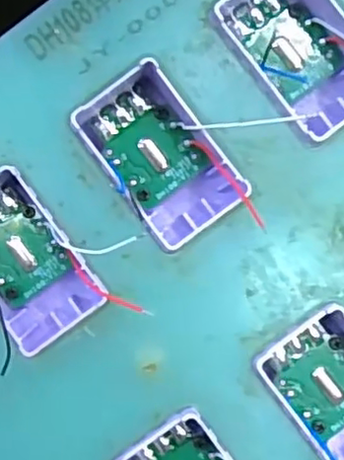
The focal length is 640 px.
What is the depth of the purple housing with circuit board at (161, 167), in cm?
12.3
